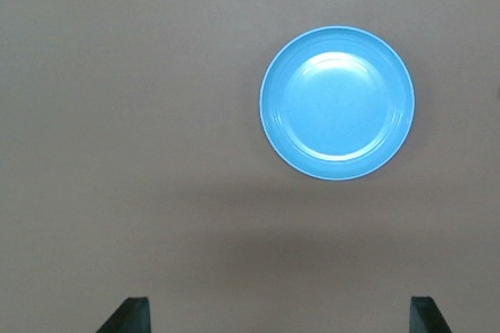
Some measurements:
To fit around the blue plate, the fingers should spread 196mm.
The picture puts the blue plate at a depth of 579mm.
